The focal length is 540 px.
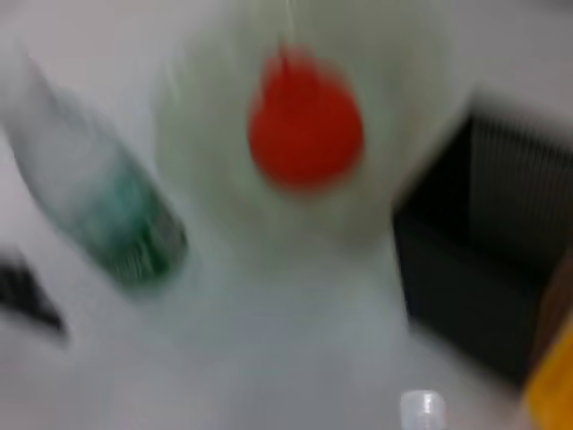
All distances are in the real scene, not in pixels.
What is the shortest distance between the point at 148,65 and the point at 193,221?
0.816ft

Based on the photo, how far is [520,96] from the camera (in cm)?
44.0

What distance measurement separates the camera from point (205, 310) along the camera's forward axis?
0.40 metres

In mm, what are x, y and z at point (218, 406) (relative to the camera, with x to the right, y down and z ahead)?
(-48, 123, 353)

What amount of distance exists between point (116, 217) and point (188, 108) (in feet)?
0.52

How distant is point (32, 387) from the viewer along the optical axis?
399 millimetres

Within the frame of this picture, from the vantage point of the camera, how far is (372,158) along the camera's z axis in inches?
16.98

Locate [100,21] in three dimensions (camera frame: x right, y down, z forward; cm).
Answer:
(-24.5, -25.0, 70.0)

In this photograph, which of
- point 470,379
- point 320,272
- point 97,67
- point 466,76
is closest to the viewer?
point 470,379

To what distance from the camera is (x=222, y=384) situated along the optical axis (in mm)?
361

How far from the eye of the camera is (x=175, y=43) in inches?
24.55

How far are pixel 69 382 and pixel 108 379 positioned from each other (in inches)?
1.24

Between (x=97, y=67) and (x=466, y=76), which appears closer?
(x=466, y=76)

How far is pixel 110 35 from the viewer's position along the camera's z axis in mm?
672

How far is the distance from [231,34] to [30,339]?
37.1 cm

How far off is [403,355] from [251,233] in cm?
15.3

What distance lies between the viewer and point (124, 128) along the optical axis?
0.56 metres

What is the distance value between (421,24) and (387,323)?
30.9cm

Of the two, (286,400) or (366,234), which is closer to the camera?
(286,400)

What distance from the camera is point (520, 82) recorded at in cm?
44.8

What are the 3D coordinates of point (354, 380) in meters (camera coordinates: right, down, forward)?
(0.039, 0.102, 0.339)

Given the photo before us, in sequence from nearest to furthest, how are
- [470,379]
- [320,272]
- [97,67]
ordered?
[470,379] → [320,272] → [97,67]
